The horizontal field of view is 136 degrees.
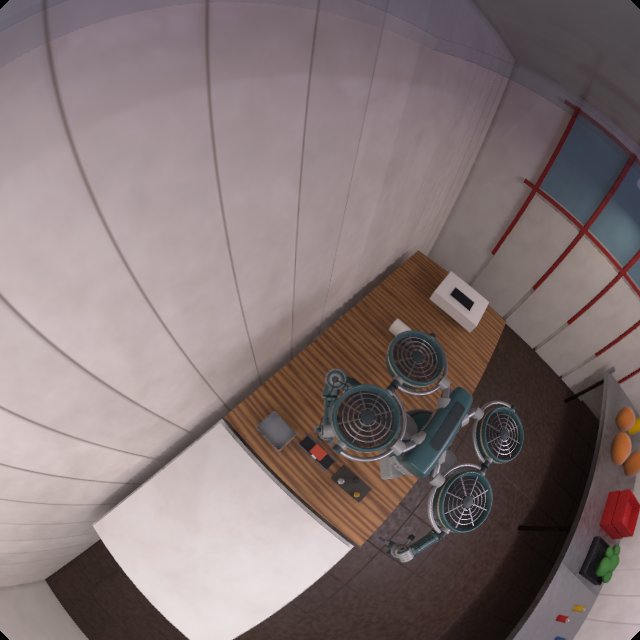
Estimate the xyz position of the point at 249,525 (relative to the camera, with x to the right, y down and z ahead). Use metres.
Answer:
(-0.375, 1.093, 1.104)

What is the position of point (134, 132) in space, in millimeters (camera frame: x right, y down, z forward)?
(-361, -365, 343)

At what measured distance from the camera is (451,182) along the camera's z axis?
7.132 ft

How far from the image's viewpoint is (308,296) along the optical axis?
1504 mm

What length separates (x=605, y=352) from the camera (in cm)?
202.8

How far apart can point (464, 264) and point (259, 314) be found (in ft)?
10.37

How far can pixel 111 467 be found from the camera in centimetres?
95.7

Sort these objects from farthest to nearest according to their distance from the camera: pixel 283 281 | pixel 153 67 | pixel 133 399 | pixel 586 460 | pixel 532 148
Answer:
pixel 586 460
pixel 532 148
pixel 283 281
pixel 133 399
pixel 153 67

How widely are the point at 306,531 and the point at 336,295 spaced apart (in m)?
1.49

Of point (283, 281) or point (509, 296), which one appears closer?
point (283, 281)

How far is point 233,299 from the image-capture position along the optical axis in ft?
3.26

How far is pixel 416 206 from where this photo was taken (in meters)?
1.87

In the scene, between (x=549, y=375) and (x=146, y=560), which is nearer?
(x=146, y=560)

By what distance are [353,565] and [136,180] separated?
274.5 cm

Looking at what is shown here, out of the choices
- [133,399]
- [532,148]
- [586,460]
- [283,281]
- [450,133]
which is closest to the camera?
[133,399]

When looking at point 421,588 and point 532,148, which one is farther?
point 532,148

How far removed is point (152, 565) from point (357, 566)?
1.64 m

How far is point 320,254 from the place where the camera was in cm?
128.1

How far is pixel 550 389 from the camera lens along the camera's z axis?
268.5 cm

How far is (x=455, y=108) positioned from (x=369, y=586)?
3.70 metres

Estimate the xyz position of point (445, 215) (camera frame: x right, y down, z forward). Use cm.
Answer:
(154.6, -128.7, 289.4)

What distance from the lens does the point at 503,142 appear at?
1941 millimetres

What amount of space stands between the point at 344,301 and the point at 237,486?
1.49m
